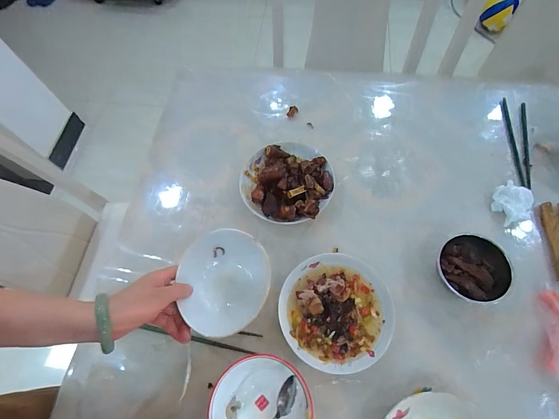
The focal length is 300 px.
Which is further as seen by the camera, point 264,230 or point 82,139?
point 82,139

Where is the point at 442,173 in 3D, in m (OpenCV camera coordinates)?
(0.310, -0.068, 0.576)

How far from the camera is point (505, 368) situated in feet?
1.41

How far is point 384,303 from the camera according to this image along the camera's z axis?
461 millimetres

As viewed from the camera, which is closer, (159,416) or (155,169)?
(159,416)

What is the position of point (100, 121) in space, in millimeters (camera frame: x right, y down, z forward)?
(-976, -478, 1652)

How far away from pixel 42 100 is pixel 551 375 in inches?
75.39

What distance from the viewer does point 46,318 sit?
312 mm

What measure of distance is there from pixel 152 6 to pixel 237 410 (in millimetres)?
2479

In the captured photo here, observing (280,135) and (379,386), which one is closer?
(379,386)

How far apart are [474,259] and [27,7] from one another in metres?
2.90

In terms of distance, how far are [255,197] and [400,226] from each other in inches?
10.22

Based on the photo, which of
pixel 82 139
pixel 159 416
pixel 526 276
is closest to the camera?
pixel 159 416

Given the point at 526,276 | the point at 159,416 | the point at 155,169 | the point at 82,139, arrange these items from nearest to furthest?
1. the point at 159,416
2. the point at 526,276
3. the point at 155,169
4. the point at 82,139

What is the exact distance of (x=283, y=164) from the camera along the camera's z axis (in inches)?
21.76

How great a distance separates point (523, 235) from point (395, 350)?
0.28m

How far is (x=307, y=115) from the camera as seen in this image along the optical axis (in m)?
0.65

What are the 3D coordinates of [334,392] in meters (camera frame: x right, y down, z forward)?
(0.078, 0.260, 0.430)

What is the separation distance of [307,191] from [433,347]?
31.1 centimetres

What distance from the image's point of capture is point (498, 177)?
21.91 inches

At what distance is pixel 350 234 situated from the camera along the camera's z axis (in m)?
0.53

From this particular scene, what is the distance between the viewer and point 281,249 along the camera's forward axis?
1.711ft

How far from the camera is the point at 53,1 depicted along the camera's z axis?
6.549ft
